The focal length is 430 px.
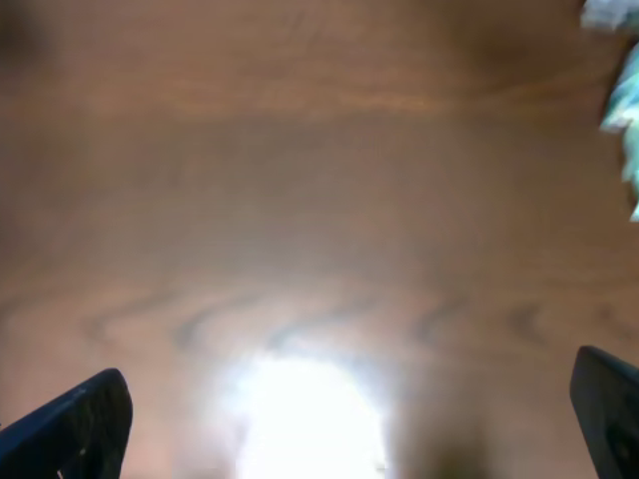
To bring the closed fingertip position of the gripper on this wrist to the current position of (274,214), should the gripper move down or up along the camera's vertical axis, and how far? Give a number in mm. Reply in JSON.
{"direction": "up", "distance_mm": 59}

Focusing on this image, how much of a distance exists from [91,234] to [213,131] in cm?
16.7

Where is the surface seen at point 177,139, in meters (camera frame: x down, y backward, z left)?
(-0.102, -0.442, 0.143)

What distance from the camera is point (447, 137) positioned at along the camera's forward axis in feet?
1.34

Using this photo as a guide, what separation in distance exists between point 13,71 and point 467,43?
467 millimetres

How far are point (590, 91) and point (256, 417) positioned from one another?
0.45m

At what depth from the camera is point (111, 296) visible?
1.485 feet

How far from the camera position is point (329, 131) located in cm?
42.3

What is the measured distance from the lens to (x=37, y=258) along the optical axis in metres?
0.46

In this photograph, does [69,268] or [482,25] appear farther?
[69,268]

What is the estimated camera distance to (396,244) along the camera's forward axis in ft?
1.36

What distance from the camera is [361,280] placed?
420 mm

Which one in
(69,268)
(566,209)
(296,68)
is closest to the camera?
(566,209)

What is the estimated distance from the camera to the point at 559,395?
395 mm

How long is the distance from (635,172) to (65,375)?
0.59 metres

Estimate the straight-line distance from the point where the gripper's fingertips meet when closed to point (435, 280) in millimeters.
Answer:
334

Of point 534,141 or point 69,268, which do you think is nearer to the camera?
point 534,141

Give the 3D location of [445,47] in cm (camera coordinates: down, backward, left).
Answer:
(-18.5, -40.7, -12.1)

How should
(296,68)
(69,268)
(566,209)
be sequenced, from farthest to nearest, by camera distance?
(69,268), (296,68), (566,209)

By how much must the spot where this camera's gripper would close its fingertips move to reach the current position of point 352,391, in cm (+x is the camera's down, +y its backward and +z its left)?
(11.5, -32.7, -2.8)

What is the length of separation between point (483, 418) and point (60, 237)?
463 millimetres

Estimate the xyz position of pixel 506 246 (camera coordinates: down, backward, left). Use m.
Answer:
(0.007, -0.402, -0.178)

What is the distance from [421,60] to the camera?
411mm

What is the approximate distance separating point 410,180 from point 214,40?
0.24 metres

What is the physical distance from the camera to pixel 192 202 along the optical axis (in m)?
0.44

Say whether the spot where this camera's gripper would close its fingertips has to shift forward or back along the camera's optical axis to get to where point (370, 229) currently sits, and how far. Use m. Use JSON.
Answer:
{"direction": "forward", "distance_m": 0.324}

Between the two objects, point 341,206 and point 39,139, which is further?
point 39,139
